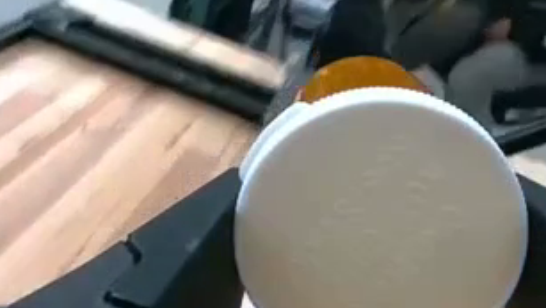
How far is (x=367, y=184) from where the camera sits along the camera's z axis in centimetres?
8.7

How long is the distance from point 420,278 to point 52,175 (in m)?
0.488

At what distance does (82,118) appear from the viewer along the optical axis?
1.986ft

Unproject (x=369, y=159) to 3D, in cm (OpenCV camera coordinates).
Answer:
(1.5, 0.1, 8.6)

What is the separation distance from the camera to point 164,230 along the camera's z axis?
0.263 ft

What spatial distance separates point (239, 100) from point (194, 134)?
0.083 meters

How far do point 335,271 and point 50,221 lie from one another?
436mm

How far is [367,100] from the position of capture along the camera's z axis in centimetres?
8.5

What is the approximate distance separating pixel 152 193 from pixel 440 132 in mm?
477

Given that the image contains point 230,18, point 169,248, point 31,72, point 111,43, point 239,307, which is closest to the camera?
point 169,248

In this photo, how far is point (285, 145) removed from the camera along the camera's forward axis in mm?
87

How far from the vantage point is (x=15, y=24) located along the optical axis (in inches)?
27.32

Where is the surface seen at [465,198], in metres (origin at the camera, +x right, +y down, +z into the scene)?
(0.029, 0.007, 0.086)

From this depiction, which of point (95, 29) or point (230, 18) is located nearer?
point (95, 29)

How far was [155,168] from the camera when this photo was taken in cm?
57.2

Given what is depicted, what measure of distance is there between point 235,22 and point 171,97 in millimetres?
1554

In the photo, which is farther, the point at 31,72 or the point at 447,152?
the point at 31,72

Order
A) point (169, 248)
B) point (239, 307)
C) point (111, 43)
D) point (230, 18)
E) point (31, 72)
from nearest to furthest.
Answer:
1. point (169, 248)
2. point (239, 307)
3. point (31, 72)
4. point (111, 43)
5. point (230, 18)

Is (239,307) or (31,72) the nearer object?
(239,307)

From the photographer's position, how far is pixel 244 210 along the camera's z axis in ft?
0.295

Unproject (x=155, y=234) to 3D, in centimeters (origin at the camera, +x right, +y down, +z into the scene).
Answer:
(-1.5, 1.0, 7.9)

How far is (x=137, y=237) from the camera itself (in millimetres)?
78
